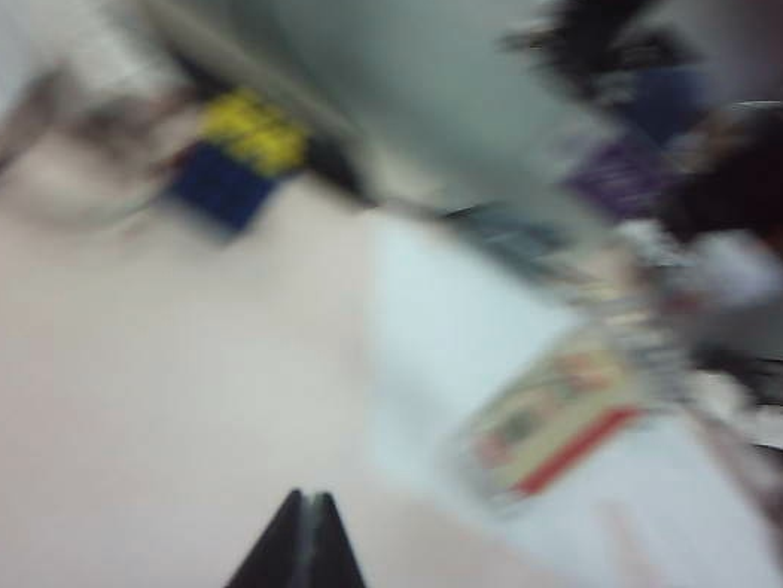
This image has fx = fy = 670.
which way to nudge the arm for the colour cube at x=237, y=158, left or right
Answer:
Left
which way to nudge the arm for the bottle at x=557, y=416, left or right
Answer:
Right
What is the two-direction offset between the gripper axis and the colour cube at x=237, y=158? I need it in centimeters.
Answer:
7.6 centimeters to the left; 7.7 centimeters down
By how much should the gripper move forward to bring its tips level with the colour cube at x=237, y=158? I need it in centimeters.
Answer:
30.7 centimeters
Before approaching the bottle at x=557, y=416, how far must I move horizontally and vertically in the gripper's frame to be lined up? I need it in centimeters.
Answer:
10.6 centimeters to the right; 18.8 centimeters down
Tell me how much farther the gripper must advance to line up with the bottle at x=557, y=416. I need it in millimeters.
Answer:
212 millimeters
